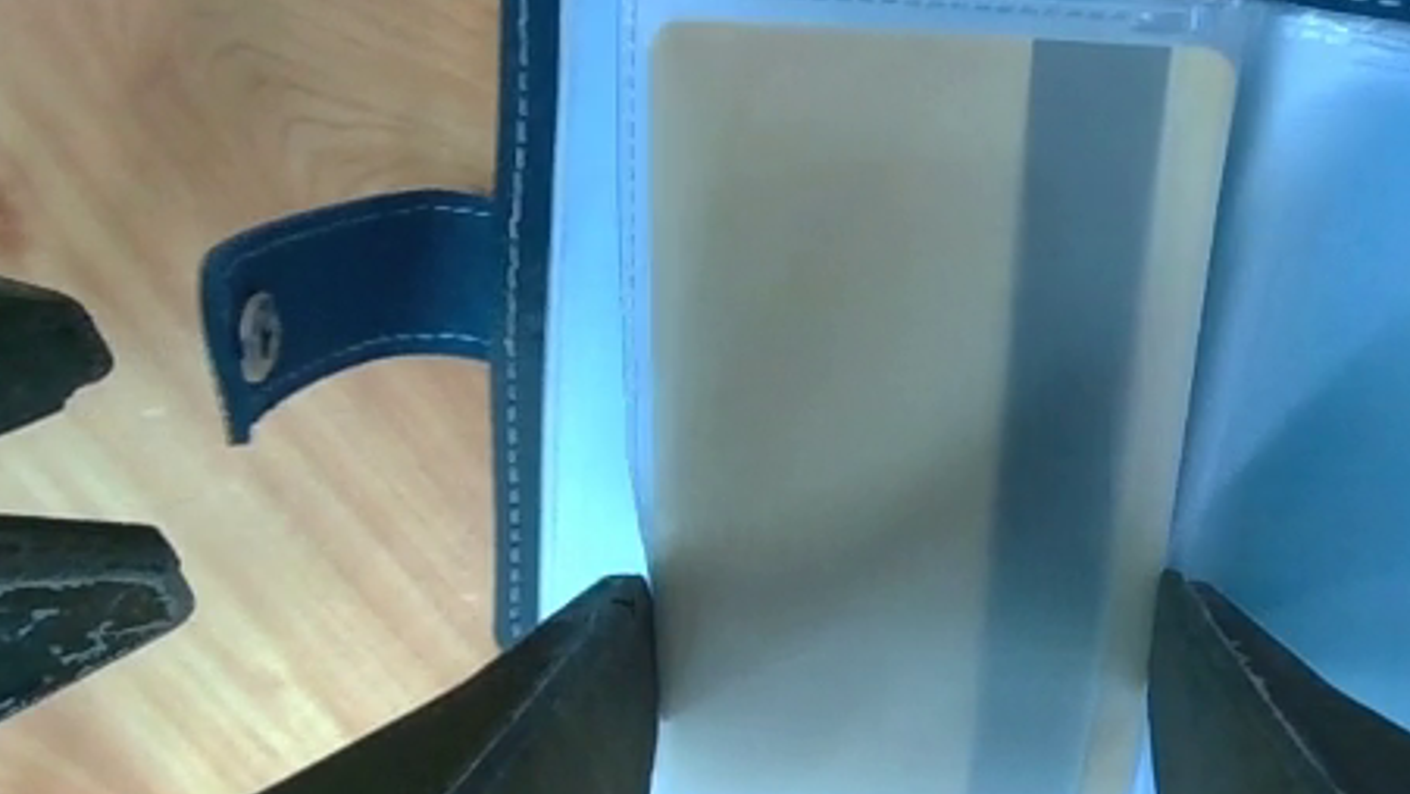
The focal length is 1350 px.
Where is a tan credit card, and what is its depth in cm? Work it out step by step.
Location: (898, 429)
Opposite edges: (649, 419), (1176, 449)
Apparent size = √((1176 - 649)² + (449 - 419)²) = 528 px
Actual size ≈ 5.3 cm
Distance = focal length · actual size / apparent size = 1350 · 5.3 / 528 = 13.6 cm
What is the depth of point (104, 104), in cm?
18.7
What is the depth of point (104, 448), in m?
0.209
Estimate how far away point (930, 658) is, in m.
0.144
